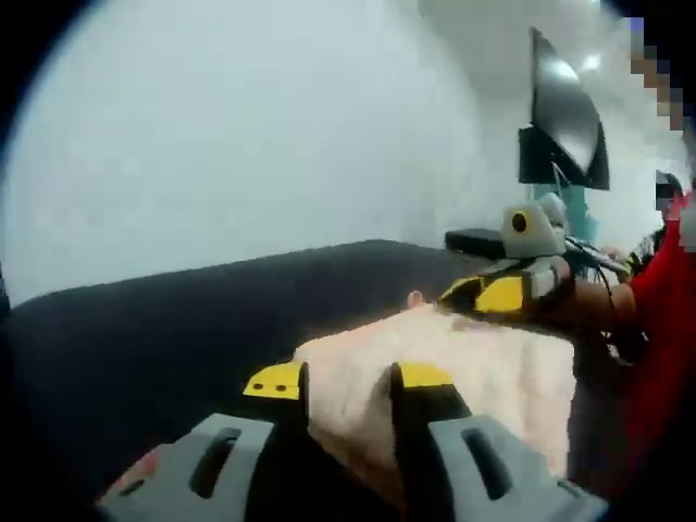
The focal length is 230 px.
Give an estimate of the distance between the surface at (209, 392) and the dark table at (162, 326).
Close to 5.0in.
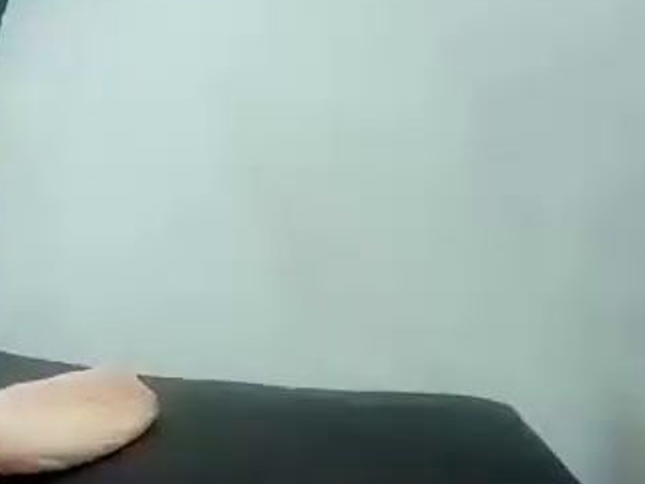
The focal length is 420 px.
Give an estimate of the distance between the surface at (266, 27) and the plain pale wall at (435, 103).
Close to 13.1in.
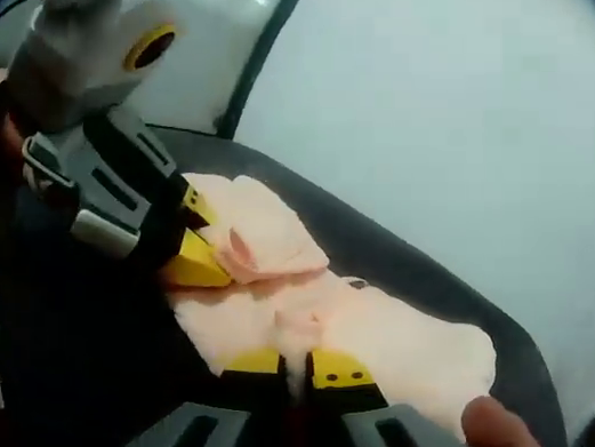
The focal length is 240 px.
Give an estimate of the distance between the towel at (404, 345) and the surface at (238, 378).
Close to 4.3in.
